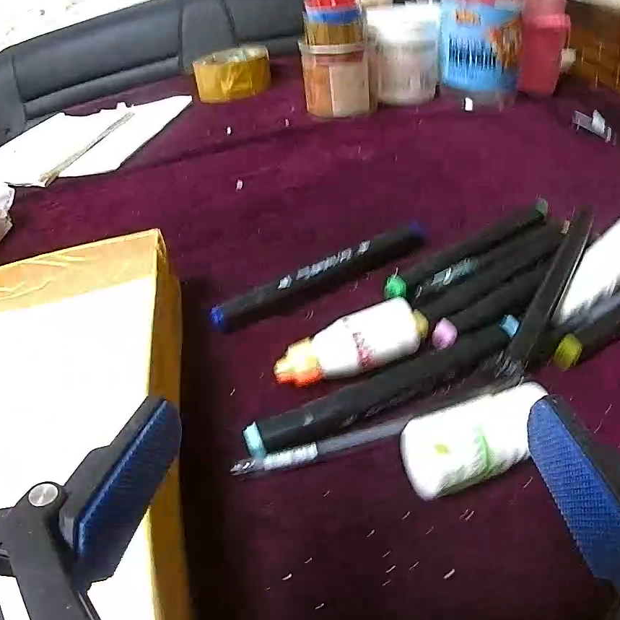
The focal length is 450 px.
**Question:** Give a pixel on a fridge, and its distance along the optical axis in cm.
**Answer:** Fridge not found

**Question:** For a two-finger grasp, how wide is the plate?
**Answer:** No plate in this image

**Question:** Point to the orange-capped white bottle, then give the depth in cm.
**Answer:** [353, 353], 20.8 cm

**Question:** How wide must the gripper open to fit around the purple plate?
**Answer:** Not found

